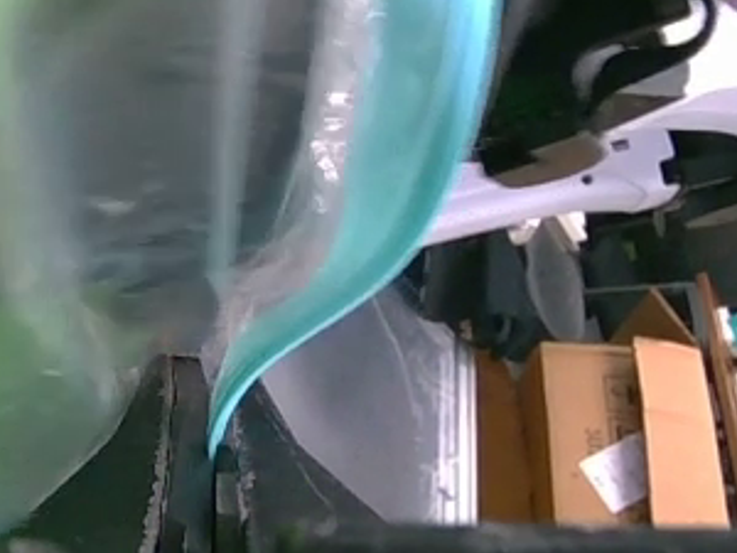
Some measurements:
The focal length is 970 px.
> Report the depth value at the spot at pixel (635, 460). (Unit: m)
About 1.373 m.
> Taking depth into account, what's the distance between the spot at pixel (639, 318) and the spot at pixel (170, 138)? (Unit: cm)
About 148.6 cm.
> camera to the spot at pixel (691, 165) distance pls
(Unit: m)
About 0.487 m.
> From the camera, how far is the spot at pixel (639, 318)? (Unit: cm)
About 153.5 cm.
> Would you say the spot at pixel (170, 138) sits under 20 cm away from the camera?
Yep.
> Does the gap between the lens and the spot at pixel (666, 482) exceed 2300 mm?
Nope.
